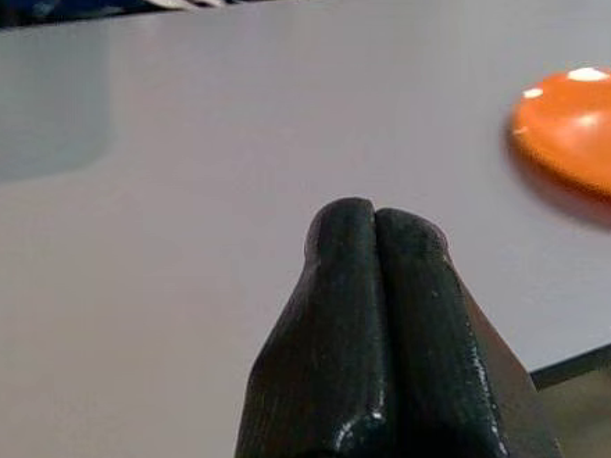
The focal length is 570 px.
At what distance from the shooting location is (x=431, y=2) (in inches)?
32.41

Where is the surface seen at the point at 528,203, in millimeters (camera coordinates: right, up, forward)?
(137, 16, 341)

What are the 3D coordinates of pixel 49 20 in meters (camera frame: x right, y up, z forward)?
(-0.391, 0.319, 0.850)

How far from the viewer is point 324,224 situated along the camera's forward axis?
0.092 m

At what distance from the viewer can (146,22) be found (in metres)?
0.767

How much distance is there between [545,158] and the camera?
370 millimetres

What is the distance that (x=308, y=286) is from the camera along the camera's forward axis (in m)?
0.075

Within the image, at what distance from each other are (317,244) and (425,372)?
0.030 m

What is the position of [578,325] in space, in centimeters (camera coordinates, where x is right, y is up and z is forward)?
(12.6, -4.4, 25.8)

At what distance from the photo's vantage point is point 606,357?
0.249 metres

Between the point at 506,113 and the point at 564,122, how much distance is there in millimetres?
46

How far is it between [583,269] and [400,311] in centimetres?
25.6

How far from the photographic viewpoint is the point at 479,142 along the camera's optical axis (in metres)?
0.406

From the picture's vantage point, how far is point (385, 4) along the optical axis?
0.814m

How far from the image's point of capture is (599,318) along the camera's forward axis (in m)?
0.260

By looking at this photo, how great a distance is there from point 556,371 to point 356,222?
0.194 meters
